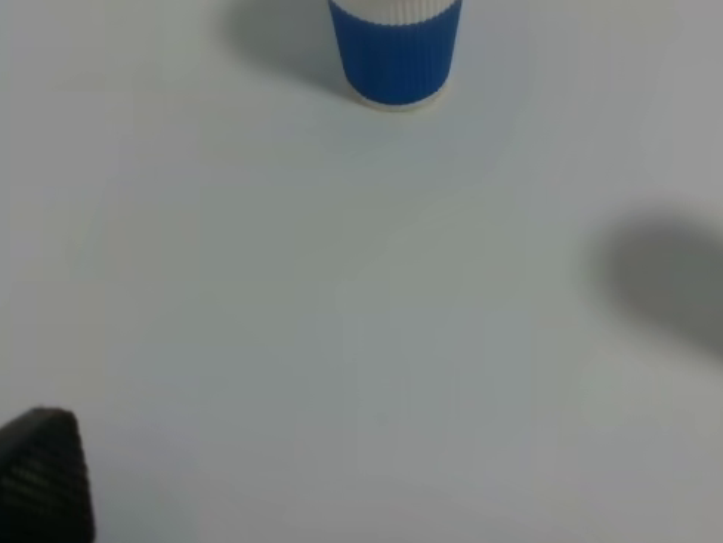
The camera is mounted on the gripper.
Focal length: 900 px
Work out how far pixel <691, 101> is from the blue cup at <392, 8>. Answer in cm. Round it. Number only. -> 17
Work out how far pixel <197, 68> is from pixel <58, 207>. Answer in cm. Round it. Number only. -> 11
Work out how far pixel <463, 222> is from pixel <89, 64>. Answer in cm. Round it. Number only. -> 22
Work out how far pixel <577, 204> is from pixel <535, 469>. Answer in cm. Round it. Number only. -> 13
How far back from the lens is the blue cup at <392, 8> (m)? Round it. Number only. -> 0.38
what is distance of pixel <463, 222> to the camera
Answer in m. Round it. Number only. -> 0.41
